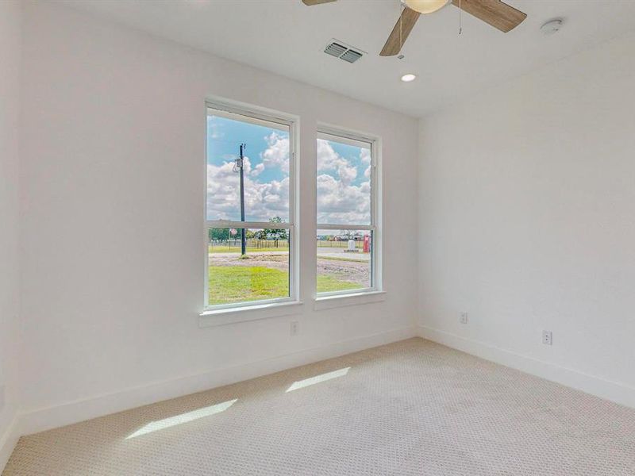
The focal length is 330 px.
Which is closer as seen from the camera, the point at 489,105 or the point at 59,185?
the point at 59,185

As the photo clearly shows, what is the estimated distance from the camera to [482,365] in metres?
3.16

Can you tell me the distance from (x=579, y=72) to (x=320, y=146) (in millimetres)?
2257

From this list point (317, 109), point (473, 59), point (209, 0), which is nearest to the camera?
point (209, 0)

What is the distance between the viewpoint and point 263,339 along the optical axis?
2.93 m

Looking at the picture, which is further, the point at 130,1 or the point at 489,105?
the point at 489,105

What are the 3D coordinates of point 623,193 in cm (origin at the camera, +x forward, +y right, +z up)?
(242, 225, 32)

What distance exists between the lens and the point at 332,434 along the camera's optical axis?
204 cm

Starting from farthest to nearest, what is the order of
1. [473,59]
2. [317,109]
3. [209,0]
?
[317,109] > [473,59] > [209,0]

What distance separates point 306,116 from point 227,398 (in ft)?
8.40

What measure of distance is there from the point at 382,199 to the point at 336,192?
1.90 feet

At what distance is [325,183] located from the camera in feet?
11.4

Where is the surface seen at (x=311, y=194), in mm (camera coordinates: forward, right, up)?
(3241, -57, 425)

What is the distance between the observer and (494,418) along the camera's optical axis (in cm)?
220

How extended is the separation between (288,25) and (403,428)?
2.81 metres

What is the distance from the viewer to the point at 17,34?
6.47 feet

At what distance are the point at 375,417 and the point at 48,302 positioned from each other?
7.36 feet

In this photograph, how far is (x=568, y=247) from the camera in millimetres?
2719

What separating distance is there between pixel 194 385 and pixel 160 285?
0.83 meters

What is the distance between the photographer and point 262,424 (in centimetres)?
214

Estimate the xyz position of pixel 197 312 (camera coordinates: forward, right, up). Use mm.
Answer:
(2608, -946, -585)

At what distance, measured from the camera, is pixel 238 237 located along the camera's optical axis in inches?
116

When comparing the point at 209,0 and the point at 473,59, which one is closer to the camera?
the point at 209,0
